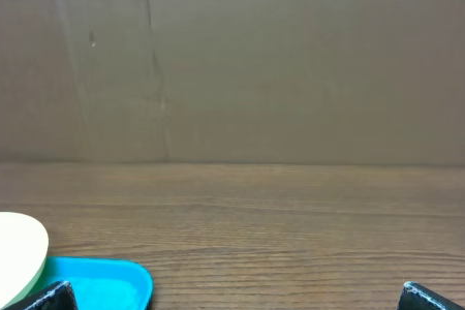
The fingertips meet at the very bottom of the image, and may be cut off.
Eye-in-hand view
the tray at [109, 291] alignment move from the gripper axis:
5 inches to the left; 7 inches down
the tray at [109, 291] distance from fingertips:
11 inches
